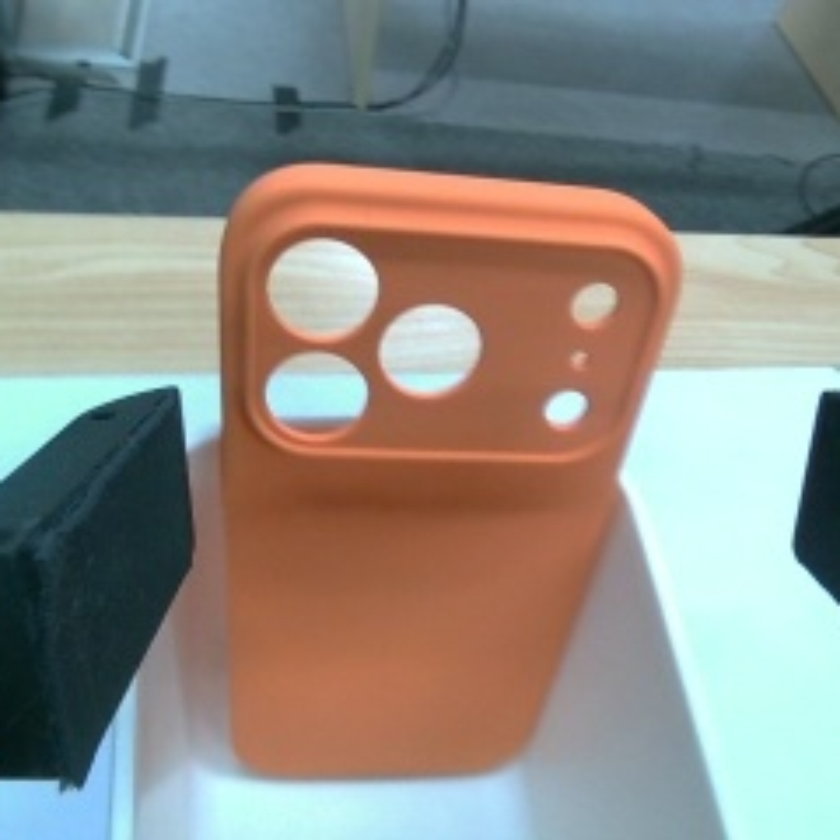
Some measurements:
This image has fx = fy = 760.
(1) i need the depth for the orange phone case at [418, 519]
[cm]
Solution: It's 14.9cm away.
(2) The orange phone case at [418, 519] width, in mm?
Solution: Something like 74mm.
